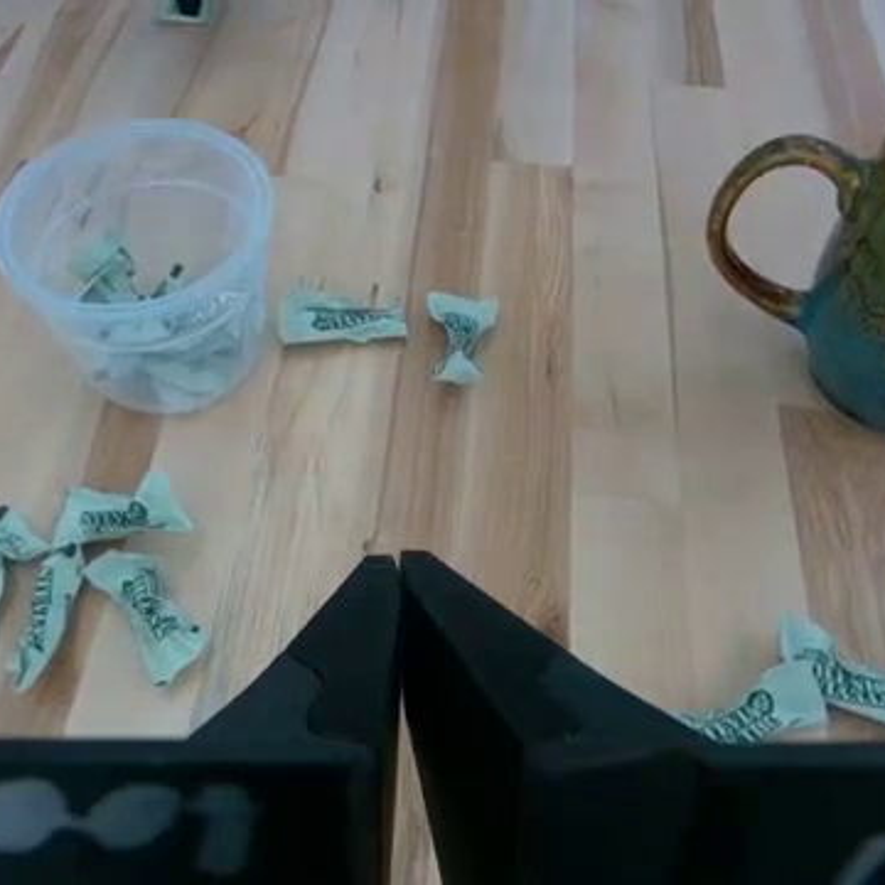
Robot self-check: advance 130 millimeters in gripper direction; still short of the cup? Return a boolean.
=> true
which way to nudge the arm for the cup, left or right
=> left
In the wrist camera's image, what's the vertical gap between the cup and the gripper's pointing direction in mm? Count down as positive.
=> -13
